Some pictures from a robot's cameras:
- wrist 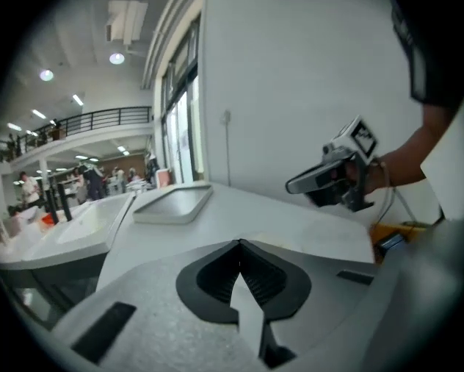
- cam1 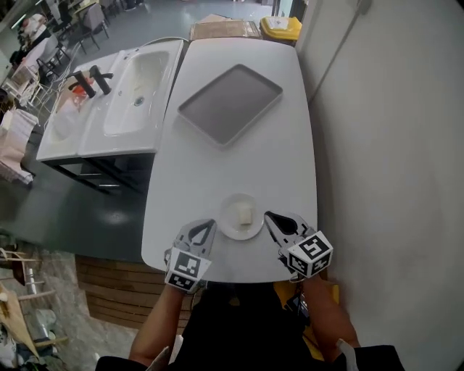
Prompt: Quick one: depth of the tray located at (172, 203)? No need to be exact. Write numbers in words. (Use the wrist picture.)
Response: nineteen inches

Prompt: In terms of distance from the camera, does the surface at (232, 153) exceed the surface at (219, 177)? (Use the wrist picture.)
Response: no

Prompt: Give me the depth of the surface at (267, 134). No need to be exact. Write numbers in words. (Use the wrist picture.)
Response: twenty-four inches

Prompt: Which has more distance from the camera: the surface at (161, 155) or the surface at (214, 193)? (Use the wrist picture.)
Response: the surface at (161, 155)

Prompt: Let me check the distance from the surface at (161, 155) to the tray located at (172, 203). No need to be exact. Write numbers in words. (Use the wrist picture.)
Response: one hundred sixty inches

